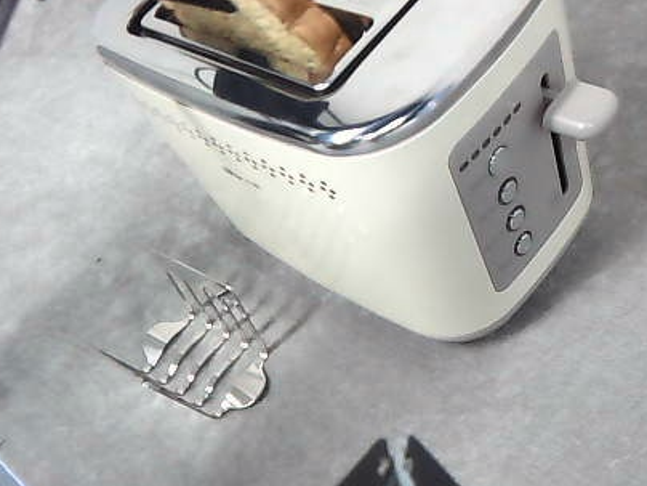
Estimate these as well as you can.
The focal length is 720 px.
Can the hand, opened 0.015 meters, get around the lever at (580, 106)? (yes/no)
no
Give me the depth of the lever at (580, 106).
0.327 meters
